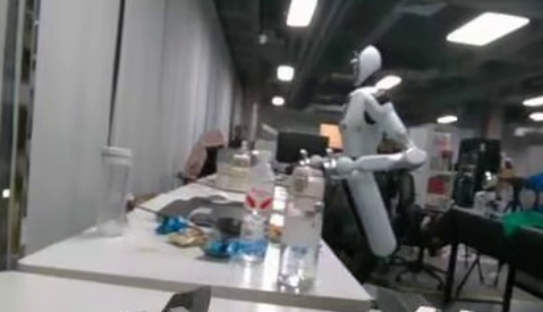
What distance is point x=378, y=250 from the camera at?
Roughly 220.9 centimetres
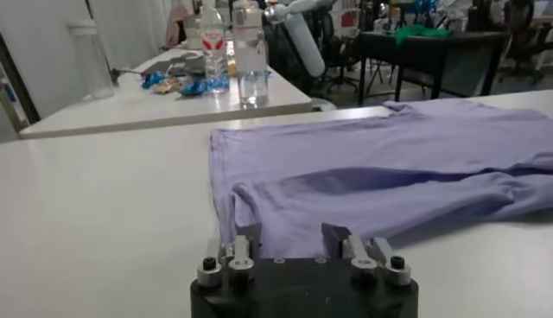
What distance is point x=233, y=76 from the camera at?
Roughly 92.3 centimetres
